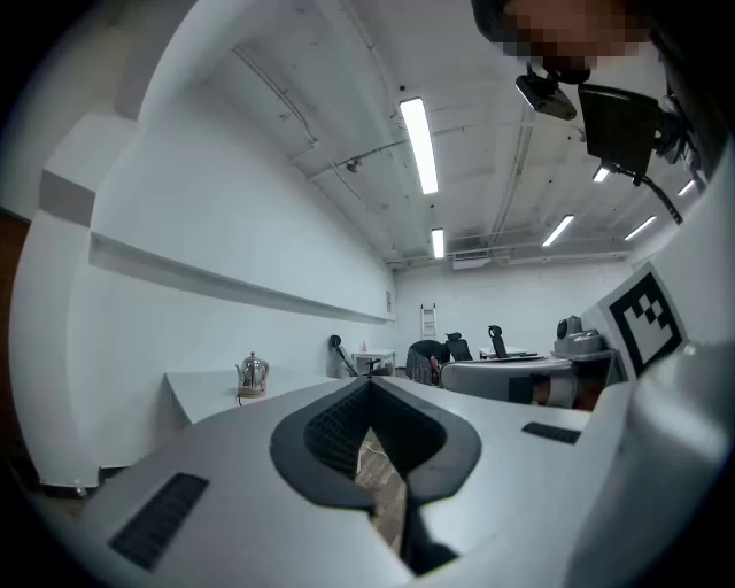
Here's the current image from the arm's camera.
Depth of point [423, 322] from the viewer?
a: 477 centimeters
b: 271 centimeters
a
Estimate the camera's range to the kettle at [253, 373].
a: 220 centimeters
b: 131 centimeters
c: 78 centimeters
c
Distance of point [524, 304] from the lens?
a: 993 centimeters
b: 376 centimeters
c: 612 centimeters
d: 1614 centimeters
b
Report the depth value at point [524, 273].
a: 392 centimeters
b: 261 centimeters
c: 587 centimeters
a
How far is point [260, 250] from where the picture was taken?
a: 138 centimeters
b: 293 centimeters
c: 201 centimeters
a
